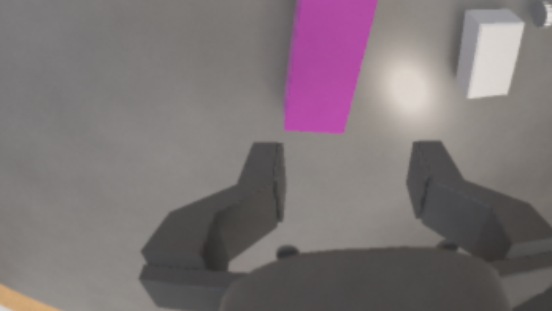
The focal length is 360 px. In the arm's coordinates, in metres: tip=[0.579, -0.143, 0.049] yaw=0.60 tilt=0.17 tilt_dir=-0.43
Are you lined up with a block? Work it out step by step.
Block: pixel (329, 40)
Going straight down, the gripper lands at: (325, 56)
Offset right in the picture ≈ 0.002 m
Offset up in the picture ≈ 0.010 m
Picture right, in the arm's axes = (cos(yaw), sin(yaw)) = (cos(0.60), sin(0.60)) = (0.825, 0.565)
Picture up, in the arm's axes = (-sin(yaw), cos(yaw)) = (-0.565, 0.825)
Move = offset right × picture right + offset up × picture up = 0.002 × (0.825, 0.565) + 0.010 × (-0.565, 0.825) = (-0.004, 0.009) m
Goal = tip + move = (0.579, -0.143) + (-0.004, 0.009) = (0.575, -0.134) m
Length of the move = √((-0.004)² + 0.009²) = 0.010 m
Lined up (within 0.02 m)? 0.010 < 0.02, so yes
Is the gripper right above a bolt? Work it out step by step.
Bolt: pixel (546, 15)
Going straight down, the gripper lands at: (325, 56)
Offset right in the picture ≈ 0.148 m
Offset up in the picture ≈ 0.023 m
Picture right, in the arm's axes = (cos(yaw), sin(yaw)) = (cos(0.60), sin(0.60)) = (0.825, 0.565)
Picture up, in the arm's axes = (-sin(yaw), cos(yaw)) = (-0.565, 0.825)
Move = offset right × picture right + offset up × picture up = 0.148 × (0.825, 0.565) + 0.023 × (-0.565, 0.825) = (0.109, 0.103) m
Goal = tip + move = (0.579, -0.143) + (0.109, 0.103) = (0.688, -0.040) m
Length of the move = √(0.109² + 0.103²) = 0.150 m
Lined up (within 0.02 m)? 0.150 ≥ 0.02, so no
